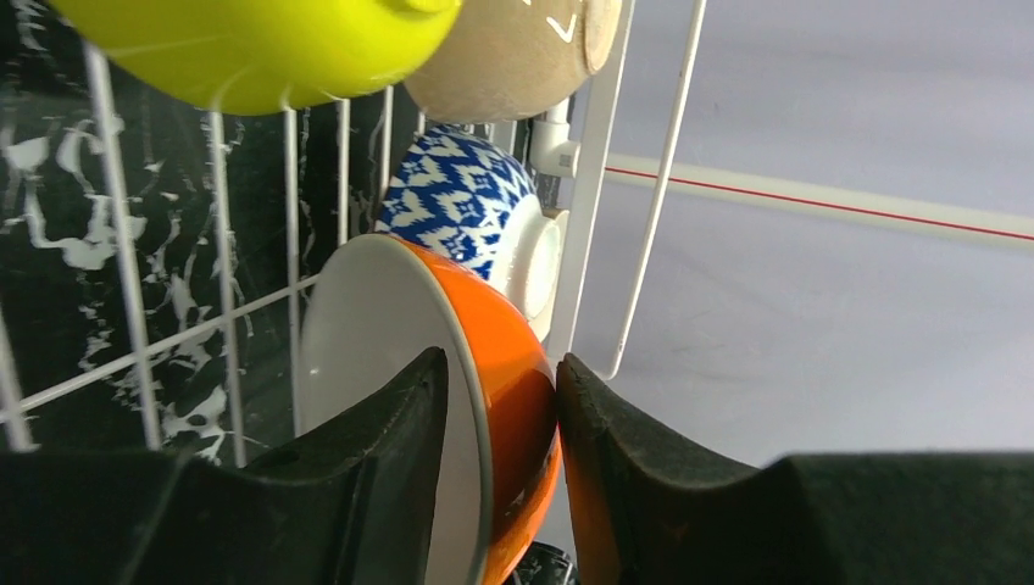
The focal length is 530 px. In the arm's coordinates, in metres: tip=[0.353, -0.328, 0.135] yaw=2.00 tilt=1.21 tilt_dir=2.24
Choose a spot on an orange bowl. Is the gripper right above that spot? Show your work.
Orange bowl: at (400, 304)
Going straight down, the gripper lands at: (181, 272)
Gap right in the image: about 0.012 m
Gap up in the image: about 0.001 m
Image right, in the arm's axes = (cos(yaw), sin(yaw)) = (cos(2.00), sin(2.00)) = (-0.416, 0.909)
Image up, in the arm's axes = (-sin(yaw), cos(yaw)) = (-0.909, -0.416)
Move = gap right * image right + gap up * image up = 0.012 * (-0.416, 0.909) + 0.001 * (-0.909, -0.416) = (-0.006, 0.010) m
New position = tip + move = (0.353, -0.328) + (-0.006, 0.010) = (0.347, -0.318) m
Length of the move = sqrt((-0.006)^2 + 0.010^2) = 0.012 m
Lined up (within 0.02 m)? 0.012 < 0.02, so yes
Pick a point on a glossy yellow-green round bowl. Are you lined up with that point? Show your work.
Glossy yellow-green round bowl: at (249, 57)
Going straight down, the gripper lands at: (181, 272)
Gap right in the image: about -0.014 m, ignoring height (the point only appears right of the landing spot because of the viewpoint)
Gap up in the image: about 0.079 m
Image right, in the arm's axes = (cos(yaw), sin(yaw)) = (cos(2.00), sin(2.00)) = (-0.416, 0.909)
Image up, in the arm's axes = (-sin(yaw), cos(yaw)) = (-0.909, -0.416)
Move = gap right * image right + gap up * image up = -0.014 * (-0.416, 0.909) + 0.079 * (-0.909, -0.416) = (-0.066, -0.046) m
New position = tip + move = (0.353, -0.328) + (-0.066, -0.046) = (0.287, -0.374) m
Length of the move = sqrt((-0.066)^2 + (-0.046)^2) = 0.080 m
Lined up (within 0.02 m)? 0.080 >= 0.02, so no
